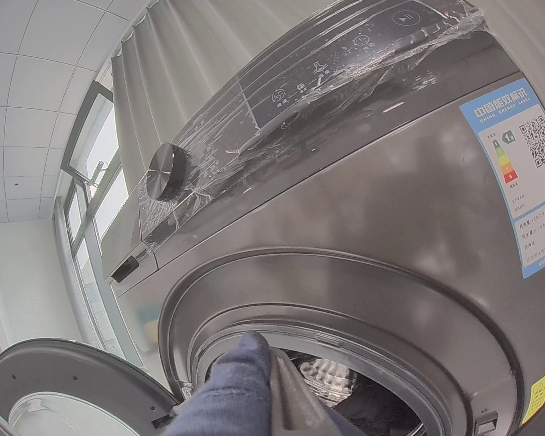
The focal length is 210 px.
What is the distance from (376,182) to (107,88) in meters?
2.544

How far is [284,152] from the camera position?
0.141 metres

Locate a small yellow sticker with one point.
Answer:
(536, 399)

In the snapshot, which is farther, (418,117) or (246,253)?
(246,253)

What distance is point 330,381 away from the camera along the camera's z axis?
16.70 inches

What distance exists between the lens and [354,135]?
0.398 ft

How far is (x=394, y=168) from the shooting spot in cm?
11.2

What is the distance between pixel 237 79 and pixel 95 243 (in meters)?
2.937

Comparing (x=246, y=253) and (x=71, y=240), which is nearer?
(x=246, y=253)

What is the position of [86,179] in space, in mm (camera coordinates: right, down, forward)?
(-2471, -584, 2177)

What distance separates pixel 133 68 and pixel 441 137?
72.88 inches

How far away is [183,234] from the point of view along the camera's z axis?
0.195 metres

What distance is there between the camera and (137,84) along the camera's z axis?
1106mm

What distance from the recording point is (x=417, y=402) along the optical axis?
0.345ft

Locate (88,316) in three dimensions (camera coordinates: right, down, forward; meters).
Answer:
(-2.892, 1.499, 2.321)

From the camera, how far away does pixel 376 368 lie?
0.399ft

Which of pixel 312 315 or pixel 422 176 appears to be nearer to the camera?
pixel 422 176

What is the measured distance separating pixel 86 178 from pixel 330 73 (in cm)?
331.0
